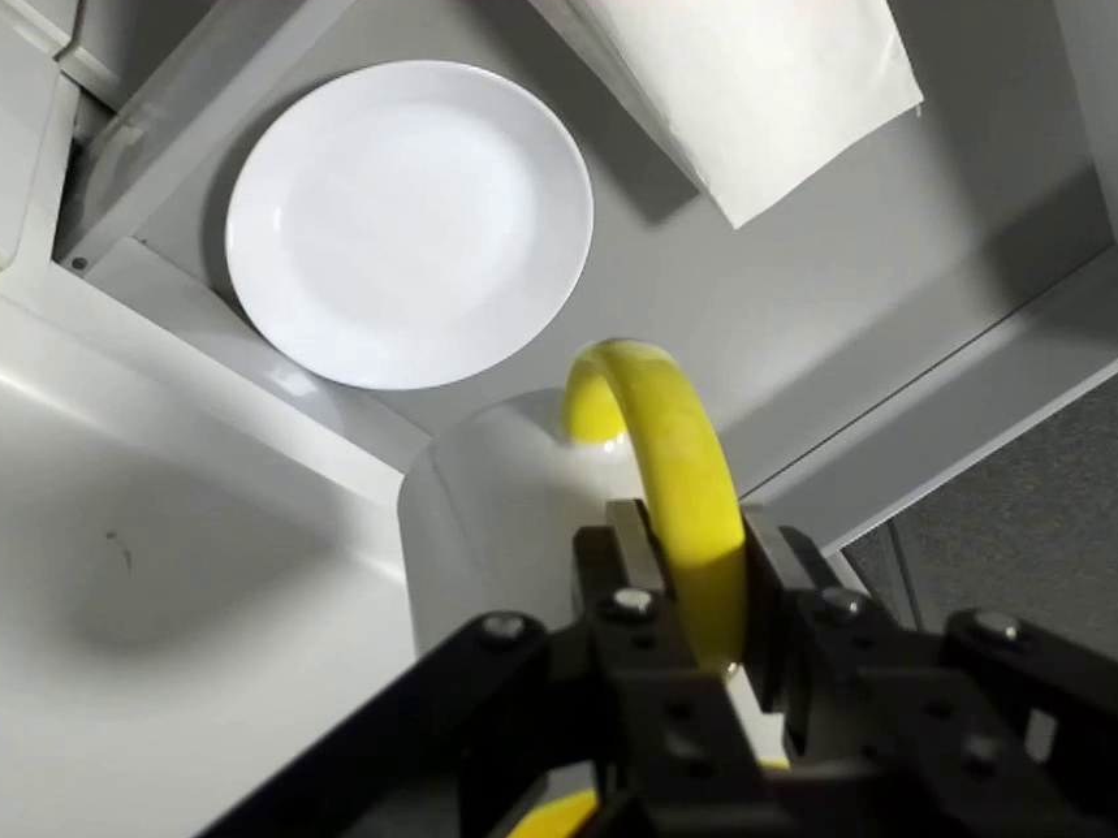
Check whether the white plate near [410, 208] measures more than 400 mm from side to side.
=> No
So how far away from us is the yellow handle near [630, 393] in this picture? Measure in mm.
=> Roughly 165 mm
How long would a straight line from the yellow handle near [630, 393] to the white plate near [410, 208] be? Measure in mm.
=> Roughly 323 mm
